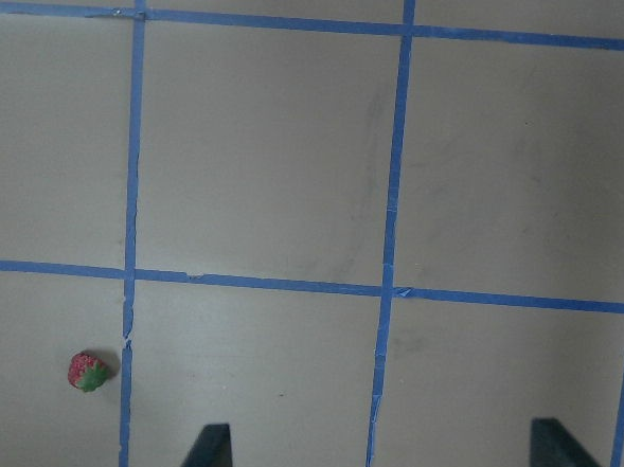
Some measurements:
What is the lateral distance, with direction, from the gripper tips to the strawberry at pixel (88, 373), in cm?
left by 24.8 cm

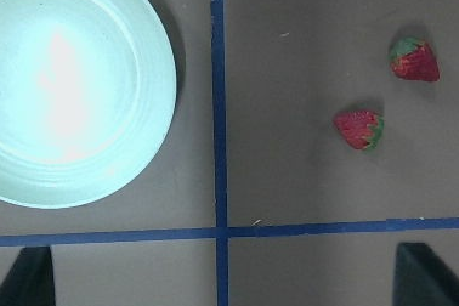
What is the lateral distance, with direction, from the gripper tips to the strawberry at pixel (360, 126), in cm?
right by 11.6 cm

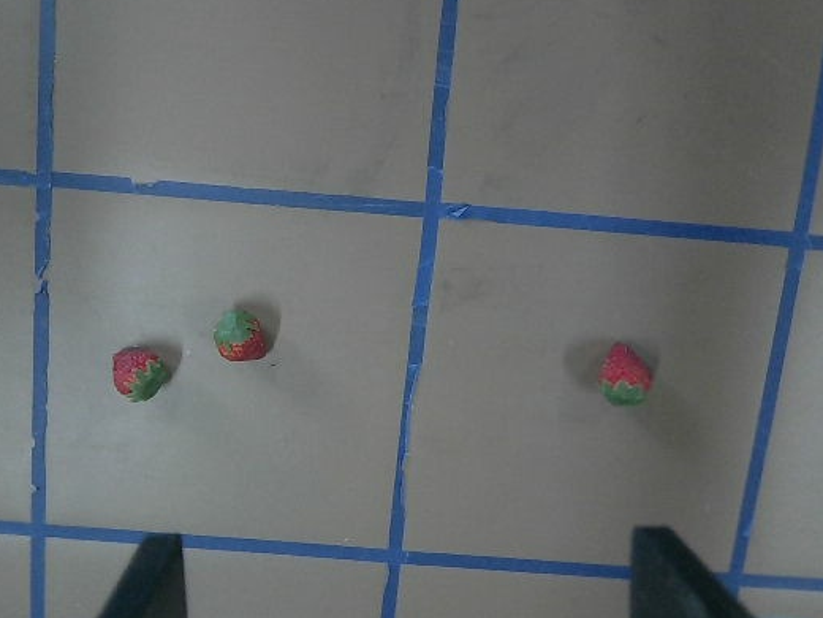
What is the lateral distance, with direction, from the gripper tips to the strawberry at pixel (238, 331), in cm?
left by 8.1 cm

